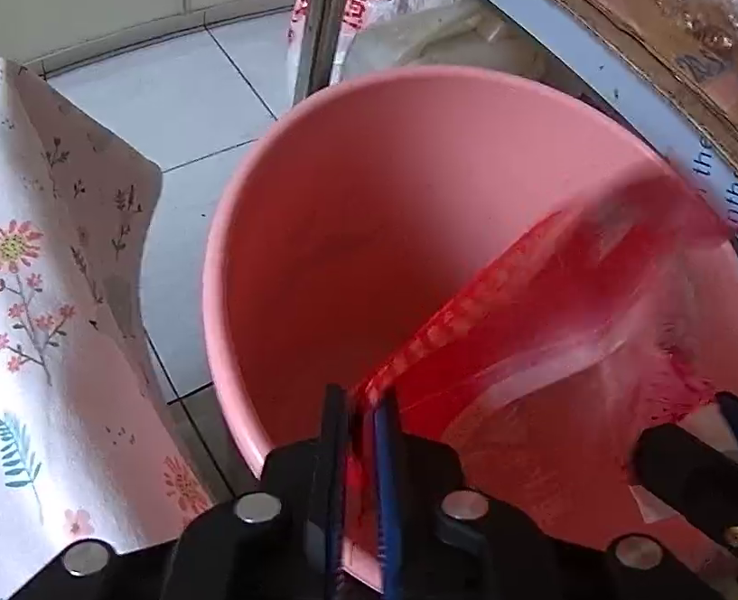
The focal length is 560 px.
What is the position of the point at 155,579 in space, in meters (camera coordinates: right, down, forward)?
(-0.031, 0.042, 0.071)

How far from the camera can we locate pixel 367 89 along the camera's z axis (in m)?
0.212

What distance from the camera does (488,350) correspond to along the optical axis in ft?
0.426

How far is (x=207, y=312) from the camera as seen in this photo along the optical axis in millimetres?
151

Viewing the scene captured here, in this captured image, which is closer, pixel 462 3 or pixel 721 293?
pixel 721 293

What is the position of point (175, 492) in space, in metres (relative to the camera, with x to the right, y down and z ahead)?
(-0.054, 0.055, 0.144)

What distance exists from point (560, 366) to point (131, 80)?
3.086 ft

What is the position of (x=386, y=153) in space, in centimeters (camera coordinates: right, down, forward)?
(0.8, -6.7, 24.7)

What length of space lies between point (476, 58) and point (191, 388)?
0.481m

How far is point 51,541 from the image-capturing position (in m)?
0.121

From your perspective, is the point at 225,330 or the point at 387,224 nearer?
the point at 225,330

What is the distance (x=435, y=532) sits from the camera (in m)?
0.078

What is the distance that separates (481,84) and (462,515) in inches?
8.01

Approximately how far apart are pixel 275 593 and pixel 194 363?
2.037ft

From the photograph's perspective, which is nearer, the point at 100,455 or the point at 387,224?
the point at 100,455

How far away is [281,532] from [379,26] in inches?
18.69

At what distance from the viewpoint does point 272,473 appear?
9.3cm

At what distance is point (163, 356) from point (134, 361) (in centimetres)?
51.5

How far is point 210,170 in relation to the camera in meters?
0.796

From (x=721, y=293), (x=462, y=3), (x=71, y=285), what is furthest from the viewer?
(x=462, y=3)

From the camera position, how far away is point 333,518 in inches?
3.20

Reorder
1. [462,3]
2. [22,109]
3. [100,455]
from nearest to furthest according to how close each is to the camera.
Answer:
[100,455] → [22,109] → [462,3]

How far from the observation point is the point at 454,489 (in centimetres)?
8.8
